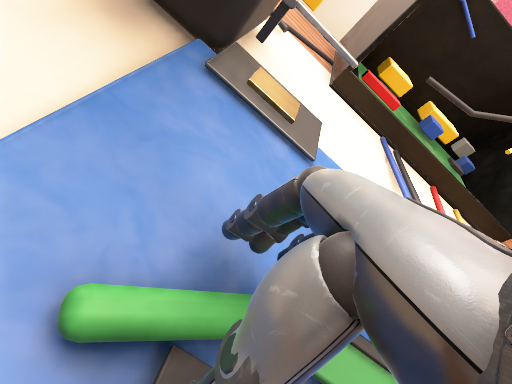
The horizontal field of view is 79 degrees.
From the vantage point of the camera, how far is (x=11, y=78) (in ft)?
0.742

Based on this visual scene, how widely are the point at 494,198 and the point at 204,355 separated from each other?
1129 mm

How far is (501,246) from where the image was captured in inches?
2.74

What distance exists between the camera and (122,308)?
0.146m

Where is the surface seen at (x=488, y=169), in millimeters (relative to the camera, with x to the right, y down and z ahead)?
(812, -79, 1079)

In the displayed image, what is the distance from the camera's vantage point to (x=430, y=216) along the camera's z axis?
0.079 m

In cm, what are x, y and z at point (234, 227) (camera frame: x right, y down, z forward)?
(-1.3, 2.2, 19.0)

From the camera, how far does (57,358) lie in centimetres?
13.9

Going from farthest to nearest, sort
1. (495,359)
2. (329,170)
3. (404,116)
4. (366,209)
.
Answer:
(404,116), (329,170), (366,209), (495,359)

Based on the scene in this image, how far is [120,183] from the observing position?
0.687ft

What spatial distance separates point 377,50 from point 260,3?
0.836 m

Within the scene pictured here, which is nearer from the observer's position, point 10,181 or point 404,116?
point 10,181

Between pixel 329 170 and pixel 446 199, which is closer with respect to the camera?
pixel 329 170

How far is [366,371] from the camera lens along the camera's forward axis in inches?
9.58

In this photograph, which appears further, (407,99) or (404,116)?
(407,99)

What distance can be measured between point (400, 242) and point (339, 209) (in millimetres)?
27

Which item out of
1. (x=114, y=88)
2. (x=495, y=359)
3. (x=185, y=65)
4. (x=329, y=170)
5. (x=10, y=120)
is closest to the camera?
(x=495, y=359)

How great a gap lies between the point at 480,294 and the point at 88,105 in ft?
0.829

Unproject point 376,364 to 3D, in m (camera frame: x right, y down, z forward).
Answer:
(0.100, 0.142, 0.255)

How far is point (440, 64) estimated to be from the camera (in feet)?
3.496

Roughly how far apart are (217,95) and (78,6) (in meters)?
0.165

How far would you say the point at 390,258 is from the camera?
0.069 meters

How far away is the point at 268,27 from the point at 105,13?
0.602ft
